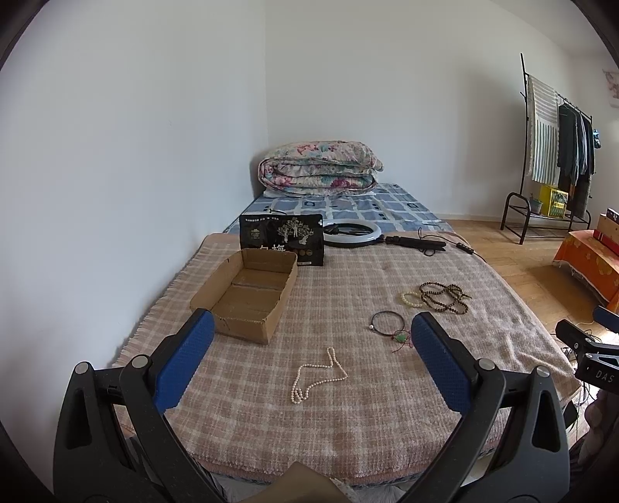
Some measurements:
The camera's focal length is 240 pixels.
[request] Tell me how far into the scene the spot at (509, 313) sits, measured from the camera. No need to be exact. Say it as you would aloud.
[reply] forty-two centimetres
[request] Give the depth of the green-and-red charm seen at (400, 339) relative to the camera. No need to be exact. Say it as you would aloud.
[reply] forty-one centimetres
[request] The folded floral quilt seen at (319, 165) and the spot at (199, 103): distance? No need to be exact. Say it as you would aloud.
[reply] eighty-two centimetres
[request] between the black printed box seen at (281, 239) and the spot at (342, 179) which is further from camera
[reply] the spot at (342, 179)
